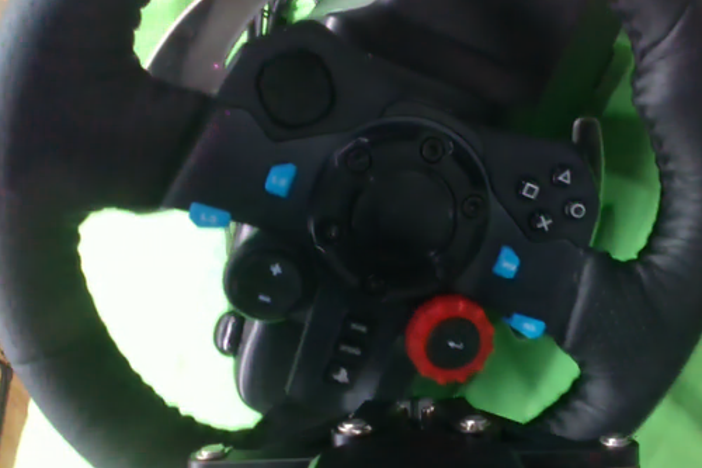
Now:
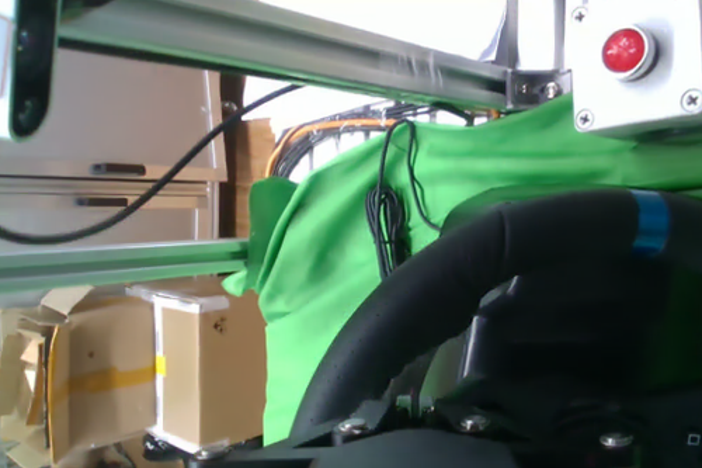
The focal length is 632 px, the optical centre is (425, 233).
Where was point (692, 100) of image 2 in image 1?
out of view
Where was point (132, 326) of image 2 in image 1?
out of view
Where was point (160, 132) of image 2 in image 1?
out of view
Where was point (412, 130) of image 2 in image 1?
out of view
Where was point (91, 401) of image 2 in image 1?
out of view
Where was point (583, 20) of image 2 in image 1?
out of view
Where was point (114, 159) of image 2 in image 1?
out of view
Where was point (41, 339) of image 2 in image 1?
out of view
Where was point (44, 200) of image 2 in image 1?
out of view
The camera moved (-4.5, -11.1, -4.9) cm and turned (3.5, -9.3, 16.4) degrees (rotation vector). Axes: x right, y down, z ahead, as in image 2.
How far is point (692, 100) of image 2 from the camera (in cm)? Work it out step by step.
In image 1: out of view, so can't triangulate
Depth by eye ≈ 32.7 cm
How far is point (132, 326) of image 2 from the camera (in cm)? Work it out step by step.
In image 1: out of view, so can't triangulate
Depth by eye ≈ 169.7 cm
